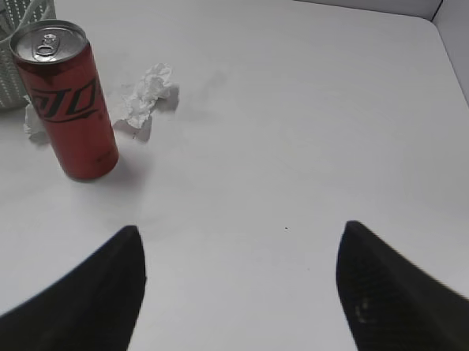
The can seen at (50, 49) sideways from the fingers: how far? Give it in centimetres. Tell me briefly. Answer: Close to 13.4 cm to the left.
What forward distance along the tool axis separates the fingertips from the can seen at (50, 49)? Give it in centimetres. Answer in a sentence. Answer: It's 19.5 cm.
I need the distance between the fingertips and the basket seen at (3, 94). Give it in centimetres. Tell me briefly. Answer: 39.7 cm in a straight line.
The can seen at (50, 49): how far above or below the gripper axis, as the wrist camera sees it? Give it in centimetres. Tell me briefly. Answer: Should be 3.9 cm up.
